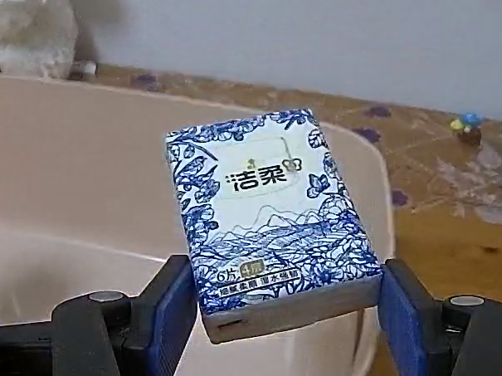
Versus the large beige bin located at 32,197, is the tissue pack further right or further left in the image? right
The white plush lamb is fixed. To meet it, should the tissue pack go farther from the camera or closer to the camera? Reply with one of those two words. farther
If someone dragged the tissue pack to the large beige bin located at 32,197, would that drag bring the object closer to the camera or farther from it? farther
